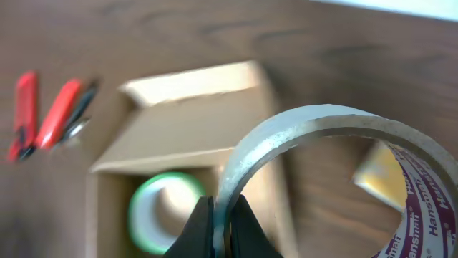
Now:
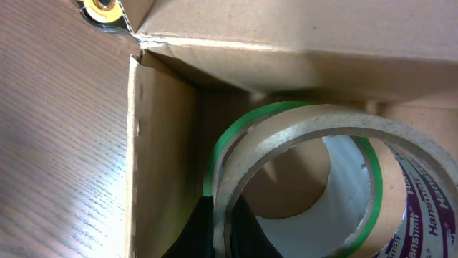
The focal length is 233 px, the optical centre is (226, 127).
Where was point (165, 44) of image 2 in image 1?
[105, 164]
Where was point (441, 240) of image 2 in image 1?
on the gripper
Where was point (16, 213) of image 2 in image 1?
out of view
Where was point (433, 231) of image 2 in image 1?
on the gripper
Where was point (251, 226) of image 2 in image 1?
on the gripper
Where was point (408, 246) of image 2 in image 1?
on the gripper
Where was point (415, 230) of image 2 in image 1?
on the gripper
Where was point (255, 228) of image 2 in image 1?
on the gripper
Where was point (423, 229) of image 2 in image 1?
on the gripper
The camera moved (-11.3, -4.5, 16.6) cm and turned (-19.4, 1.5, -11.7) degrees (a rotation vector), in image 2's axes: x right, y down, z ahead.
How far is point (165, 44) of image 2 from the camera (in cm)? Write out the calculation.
Same point in image 1: (105, 164)
Lens distortion: small
Without the rotation = (105, 164) rotated by (19.4, -1.5, 11.7) degrees = (97, 58)
Disparity in x = 97 - 165 = -68 px
Pixels from centre = 97 - 226 = -129 px
Depth = (focal length * move right - pixels from centre * move ahead) / disparity = (233 * (-11.3) - (-129) * 16.6) / (-68) = (-2632.9 - (-2141.4)) / (-68) = -491.5 / (-68) = 7.2 cm
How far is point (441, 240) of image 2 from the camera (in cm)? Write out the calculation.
Same point in image 1: it moves with the camera, so can't triangulate
Depth: about 8.4 cm
